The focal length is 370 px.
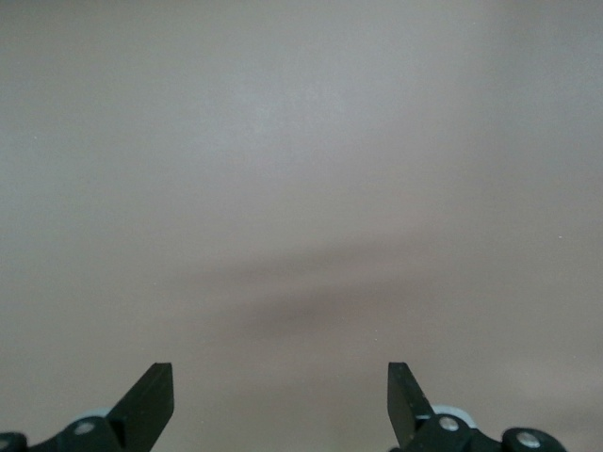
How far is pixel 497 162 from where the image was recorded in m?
0.57

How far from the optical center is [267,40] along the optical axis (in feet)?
1.75

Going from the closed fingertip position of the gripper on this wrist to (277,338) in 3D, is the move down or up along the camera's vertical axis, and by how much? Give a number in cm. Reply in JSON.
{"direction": "down", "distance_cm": 12.1}

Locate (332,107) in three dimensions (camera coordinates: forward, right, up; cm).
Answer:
(55.3, 4.2, 18.5)

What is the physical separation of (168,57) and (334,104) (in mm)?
255

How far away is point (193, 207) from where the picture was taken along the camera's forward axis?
0.57m

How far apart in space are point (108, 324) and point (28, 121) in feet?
1.10

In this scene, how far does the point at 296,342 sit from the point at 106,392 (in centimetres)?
33.8

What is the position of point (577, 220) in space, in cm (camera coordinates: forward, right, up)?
(59.5, 44.9, 1.5)

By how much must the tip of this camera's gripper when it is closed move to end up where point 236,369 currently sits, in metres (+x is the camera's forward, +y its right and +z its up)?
(0.459, -0.105, -0.177)

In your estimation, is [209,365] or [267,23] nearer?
[267,23]

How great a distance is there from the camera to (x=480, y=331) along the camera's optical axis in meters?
0.62

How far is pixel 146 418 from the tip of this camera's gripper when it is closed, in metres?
0.06

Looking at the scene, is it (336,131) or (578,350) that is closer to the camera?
(336,131)

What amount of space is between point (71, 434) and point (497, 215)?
62.3 centimetres

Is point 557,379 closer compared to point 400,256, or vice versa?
point 400,256

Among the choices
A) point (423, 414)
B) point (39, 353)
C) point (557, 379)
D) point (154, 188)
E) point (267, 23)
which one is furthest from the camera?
point (557, 379)

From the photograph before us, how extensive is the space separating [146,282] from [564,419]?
0.78 m

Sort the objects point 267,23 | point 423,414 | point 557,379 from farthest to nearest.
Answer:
1. point 557,379
2. point 267,23
3. point 423,414

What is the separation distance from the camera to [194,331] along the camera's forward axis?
0.61 meters

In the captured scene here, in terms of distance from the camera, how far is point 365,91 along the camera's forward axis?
1.804ft

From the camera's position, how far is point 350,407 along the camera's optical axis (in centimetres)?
64.2

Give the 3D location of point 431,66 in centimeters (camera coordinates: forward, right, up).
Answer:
(54.6, 19.1, 24.7)

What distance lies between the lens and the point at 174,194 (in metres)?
0.57

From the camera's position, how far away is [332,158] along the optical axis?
0.57 metres

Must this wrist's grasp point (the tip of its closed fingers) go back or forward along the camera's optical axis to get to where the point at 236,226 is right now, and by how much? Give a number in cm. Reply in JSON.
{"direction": "forward", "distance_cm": 41.5}

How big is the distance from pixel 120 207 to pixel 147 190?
2.04 inches
